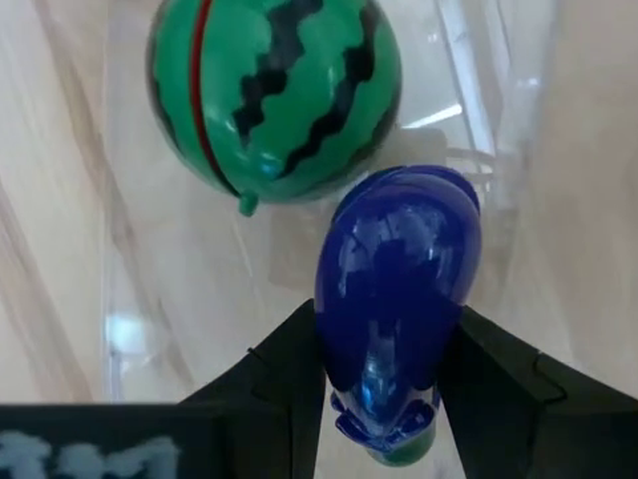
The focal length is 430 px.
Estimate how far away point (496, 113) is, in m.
0.137
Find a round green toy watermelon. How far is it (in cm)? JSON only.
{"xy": [274, 75], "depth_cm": 8.7}
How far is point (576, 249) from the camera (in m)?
0.141
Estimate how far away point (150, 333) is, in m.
0.167
